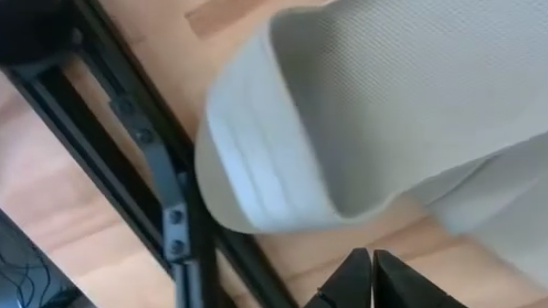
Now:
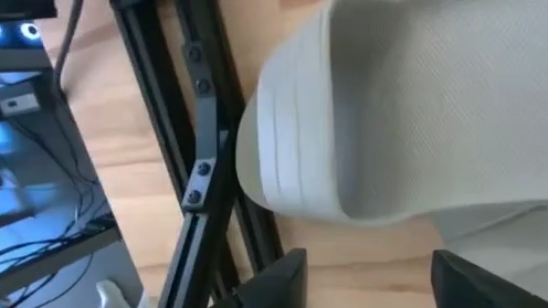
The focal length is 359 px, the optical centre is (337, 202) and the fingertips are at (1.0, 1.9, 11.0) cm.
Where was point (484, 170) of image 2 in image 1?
[444, 138]
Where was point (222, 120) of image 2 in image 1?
[176, 163]
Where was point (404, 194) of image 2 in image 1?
[385, 180]
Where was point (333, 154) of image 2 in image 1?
[317, 166]
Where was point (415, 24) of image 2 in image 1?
[343, 28]
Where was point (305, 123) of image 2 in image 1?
[277, 143]
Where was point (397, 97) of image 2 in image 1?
[348, 96]
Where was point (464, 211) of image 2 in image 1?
[439, 178]
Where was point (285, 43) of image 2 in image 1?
[226, 73]
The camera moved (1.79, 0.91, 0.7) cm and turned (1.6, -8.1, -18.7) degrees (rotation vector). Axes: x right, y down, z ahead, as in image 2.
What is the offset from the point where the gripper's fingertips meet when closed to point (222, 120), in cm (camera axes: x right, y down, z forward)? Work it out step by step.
In image 1: (176, 163)
Lens distortion: small
Corrected for the turn = (176, 163) rotated by (-1.6, 8.1, 18.7) degrees = (251, 136)
Shift in x = 251 − 222 = 29 px
Pixels from centre = 251 − 337 = -86 px
Depth = (focal length × move right − pixels from centre × move ahead) / shift = (359 × 1.79 − (-86) × 0.7) / 29 = (642.61 − (-60.2)) / 29 = 702.81 / 29 = 24.2 cm
Right of the camera = (x − centre x) × depth / focal length = (222 − 337) × 24.2 / 359 = -7.8 cm
Down from the camera = (y − centre y) × depth / focal length = (120 − 202) × 24.2 / 359 = -5.5 cm
Offset = (right, down, depth) − fingertips = (-7.8, -5.5, 24.2) − (1.0, 1.9, 11.0) = (-8.8, -7.4, 13.2) cm
Between the fingers? no
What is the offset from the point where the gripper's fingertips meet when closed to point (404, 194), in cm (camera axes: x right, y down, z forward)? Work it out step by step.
In image 1: (385, 180)
Lens distortion: small
Corrected for the turn = (385, 180) rotated by (-1.6, 8.1, 18.7) degrees = (440, 215)
Shift in x = 440 − 404 = 36 px
Pixels from centre = 440 − 337 = 103 px
Depth = (focal length × move right − pixels from centre × move ahead) / shift = (359 × 1.79 − 103 × 0.7) / 36 = (642.61 − 72.1) / 36 = 570.51 / 36 = 15.8 cm
Right of the camera = (x − centre x) × depth / focal length = (404 − 337) × 15.8 / 359 = 2.9 cm
Down from the camera = (y − centre y) × depth / focal length = (194 − 202) × 15.8 / 359 = -0.4 cm
Offset = (right, down, depth) − fingertips = (2.9, -0.4, 15.8) − (1.0, 1.9, 11.0) = (1.9, -2.3, 4.8) cm
Between the fingers? no
